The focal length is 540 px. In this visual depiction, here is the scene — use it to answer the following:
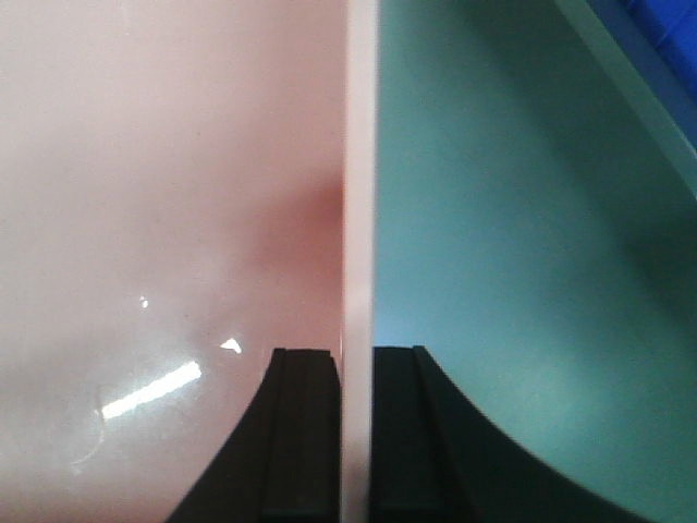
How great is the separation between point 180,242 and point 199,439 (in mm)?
66

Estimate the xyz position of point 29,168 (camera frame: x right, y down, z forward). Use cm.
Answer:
(-10.5, -2.5, 17.9)

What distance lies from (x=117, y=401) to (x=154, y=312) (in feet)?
0.102

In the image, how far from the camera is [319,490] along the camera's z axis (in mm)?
72

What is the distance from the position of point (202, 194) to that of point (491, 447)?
13.7 cm

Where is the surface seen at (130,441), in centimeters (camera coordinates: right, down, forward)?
(-7.1, 6.5, 17.8)

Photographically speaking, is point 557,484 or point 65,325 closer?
point 557,484

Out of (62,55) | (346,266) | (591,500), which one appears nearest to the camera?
(591,500)

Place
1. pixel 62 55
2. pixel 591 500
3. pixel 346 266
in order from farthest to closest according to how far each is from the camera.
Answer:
pixel 62 55, pixel 346 266, pixel 591 500

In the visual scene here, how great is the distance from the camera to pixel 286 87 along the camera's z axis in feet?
0.613

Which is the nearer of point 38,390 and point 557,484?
point 557,484

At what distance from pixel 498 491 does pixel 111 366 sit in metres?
0.147

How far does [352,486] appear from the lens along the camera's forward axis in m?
0.078

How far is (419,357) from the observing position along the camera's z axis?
10.4 cm

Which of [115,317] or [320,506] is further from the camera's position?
[115,317]

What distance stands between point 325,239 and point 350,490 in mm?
120

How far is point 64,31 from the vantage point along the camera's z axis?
0.575 ft

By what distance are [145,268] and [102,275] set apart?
1.4cm

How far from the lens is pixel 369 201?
0.362 ft

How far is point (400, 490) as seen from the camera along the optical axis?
75 mm

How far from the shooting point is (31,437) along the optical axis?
0.584ft

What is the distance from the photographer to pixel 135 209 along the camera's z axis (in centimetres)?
18.2

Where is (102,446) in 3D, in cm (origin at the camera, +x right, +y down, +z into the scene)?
(-8.0, 6.6, 17.8)
